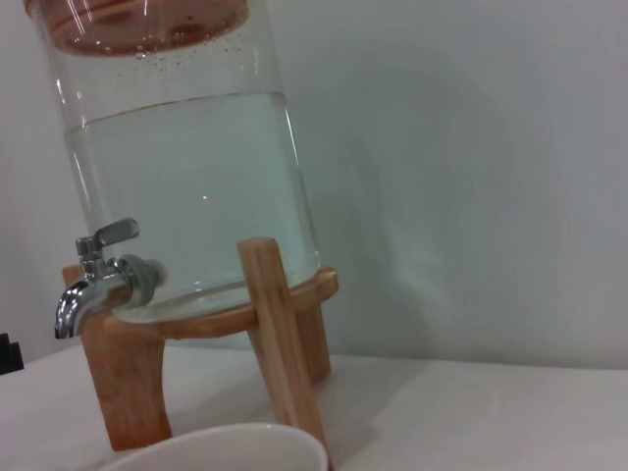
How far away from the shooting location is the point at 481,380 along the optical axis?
1.478ft

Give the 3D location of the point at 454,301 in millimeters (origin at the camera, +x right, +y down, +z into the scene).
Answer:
(109, 52, 486)

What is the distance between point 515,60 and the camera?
41.2 centimetres

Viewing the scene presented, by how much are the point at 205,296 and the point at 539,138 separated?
25.1 cm

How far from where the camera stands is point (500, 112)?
0.43 m

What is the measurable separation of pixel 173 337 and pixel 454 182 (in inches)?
9.43

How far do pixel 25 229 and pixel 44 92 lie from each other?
8.86 inches

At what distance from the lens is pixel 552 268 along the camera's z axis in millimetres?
432

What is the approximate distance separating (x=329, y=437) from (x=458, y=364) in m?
0.14

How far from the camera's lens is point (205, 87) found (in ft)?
1.17

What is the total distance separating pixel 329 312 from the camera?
57.1 cm

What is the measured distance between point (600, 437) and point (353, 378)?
8.30 inches

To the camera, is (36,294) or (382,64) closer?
(382,64)

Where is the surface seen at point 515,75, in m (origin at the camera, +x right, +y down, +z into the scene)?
(0.135, -0.113, 0.414)

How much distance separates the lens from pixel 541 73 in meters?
0.40

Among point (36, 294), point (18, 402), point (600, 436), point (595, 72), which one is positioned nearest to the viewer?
point (600, 436)

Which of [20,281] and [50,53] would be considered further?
[20,281]

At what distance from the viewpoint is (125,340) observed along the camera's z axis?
0.40 m

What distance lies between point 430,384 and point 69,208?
0.55m

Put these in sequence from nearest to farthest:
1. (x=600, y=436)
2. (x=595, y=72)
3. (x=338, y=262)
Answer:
(x=600, y=436), (x=595, y=72), (x=338, y=262)

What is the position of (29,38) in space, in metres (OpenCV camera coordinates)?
(-0.364, -0.251, 0.752)

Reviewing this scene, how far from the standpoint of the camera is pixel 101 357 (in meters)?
0.43

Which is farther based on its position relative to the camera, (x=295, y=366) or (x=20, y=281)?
(x=20, y=281)
